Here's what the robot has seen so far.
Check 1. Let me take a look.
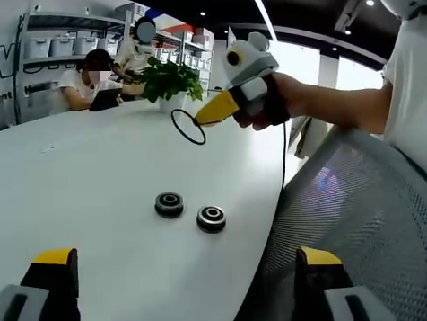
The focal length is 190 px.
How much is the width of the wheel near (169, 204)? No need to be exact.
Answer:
Something like 4 cm.
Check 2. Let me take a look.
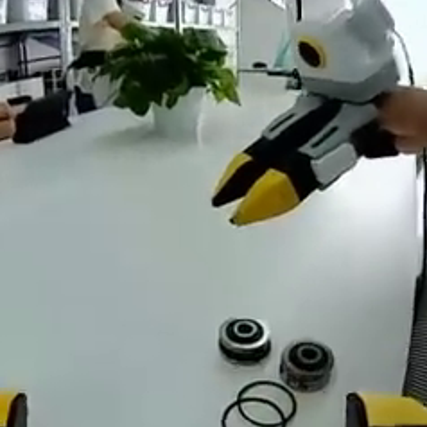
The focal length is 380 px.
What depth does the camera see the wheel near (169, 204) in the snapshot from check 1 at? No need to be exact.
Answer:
Looks like 27 cm.
